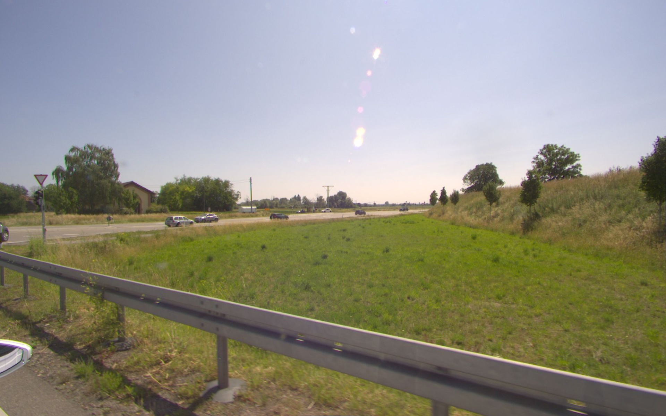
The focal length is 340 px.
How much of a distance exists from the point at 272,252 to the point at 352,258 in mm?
7068

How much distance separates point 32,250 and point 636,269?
100ft

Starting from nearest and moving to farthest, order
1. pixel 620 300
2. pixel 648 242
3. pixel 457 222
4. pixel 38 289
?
1. pixel 38 289
2. pixel 620 300
3. pixel 648 242
4. pixel 457 222

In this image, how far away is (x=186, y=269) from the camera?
18.9 metres

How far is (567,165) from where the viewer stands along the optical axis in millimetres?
61271

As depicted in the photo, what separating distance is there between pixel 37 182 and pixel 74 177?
6220 centimetres

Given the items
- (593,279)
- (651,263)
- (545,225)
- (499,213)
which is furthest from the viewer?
(499,213)

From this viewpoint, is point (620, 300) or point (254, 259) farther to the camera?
point (254, 259)

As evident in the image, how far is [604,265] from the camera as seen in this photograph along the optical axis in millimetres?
19011

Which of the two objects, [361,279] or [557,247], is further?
[557,247]

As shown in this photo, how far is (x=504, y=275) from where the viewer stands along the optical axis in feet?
55.9

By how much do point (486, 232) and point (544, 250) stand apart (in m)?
16.3

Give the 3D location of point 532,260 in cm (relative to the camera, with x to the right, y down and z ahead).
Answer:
(1244, 280, 2123)

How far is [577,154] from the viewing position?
204 ft

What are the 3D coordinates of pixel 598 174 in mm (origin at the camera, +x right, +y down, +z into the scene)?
(27645, -3941, 35443)

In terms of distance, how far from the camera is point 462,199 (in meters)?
76.4

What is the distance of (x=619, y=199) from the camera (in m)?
27.6

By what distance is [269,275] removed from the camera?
1730 centimetres

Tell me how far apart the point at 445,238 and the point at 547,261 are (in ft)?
47.7

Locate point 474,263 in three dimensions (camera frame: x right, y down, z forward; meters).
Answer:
(8.24, 2.74, 19.86)

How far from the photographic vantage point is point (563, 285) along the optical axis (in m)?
14.8

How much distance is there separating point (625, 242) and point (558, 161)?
48.1m

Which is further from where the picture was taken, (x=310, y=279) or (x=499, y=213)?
(x=499, y=213)
